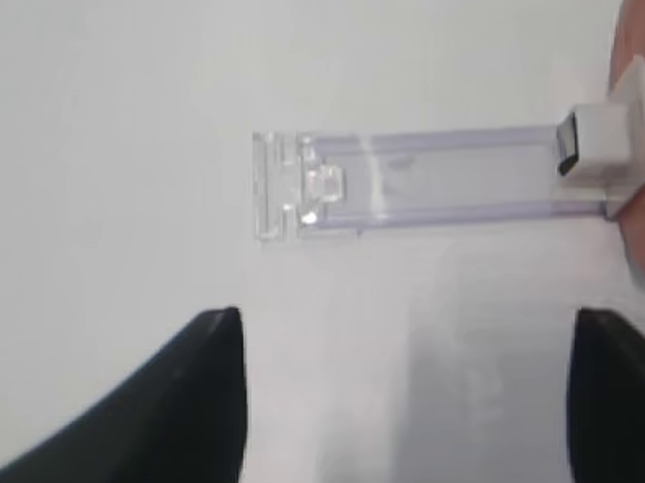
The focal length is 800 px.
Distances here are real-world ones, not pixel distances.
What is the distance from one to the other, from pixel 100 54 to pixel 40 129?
36 millimetres

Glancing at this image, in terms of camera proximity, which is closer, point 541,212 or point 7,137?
point 541,212

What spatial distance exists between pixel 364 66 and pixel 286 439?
0.136 m

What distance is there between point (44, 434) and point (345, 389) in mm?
102

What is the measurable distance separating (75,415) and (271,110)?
12.5 cm

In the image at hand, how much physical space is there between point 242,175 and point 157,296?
5.2 cm

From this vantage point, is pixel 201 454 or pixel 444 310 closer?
pixel 201 454

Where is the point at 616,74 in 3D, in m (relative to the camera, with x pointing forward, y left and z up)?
(0.259, -0.099, 0.056)

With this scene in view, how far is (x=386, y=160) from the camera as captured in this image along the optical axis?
0.957ft

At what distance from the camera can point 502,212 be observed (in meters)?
0.283

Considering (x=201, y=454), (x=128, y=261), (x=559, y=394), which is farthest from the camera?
(x=128, y=261)

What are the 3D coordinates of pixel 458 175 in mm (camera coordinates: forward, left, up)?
(287, -49, 24)

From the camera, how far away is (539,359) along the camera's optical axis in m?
0.274

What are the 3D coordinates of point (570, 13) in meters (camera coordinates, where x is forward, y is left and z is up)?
(0.292, -0.094, 0.087)

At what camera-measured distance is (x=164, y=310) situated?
11.50 inches

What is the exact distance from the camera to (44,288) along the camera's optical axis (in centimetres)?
29.9

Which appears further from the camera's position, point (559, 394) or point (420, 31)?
point (420, 31)

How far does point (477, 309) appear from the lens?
11.01 inches

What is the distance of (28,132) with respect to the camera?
12.16 inches

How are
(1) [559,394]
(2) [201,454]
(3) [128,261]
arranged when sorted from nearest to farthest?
(2) [201,454] → (1) [559,394] → (3) [128,261]

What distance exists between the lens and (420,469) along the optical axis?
0.274 m

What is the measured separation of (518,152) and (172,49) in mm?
137

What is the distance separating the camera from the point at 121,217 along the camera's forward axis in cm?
30.0
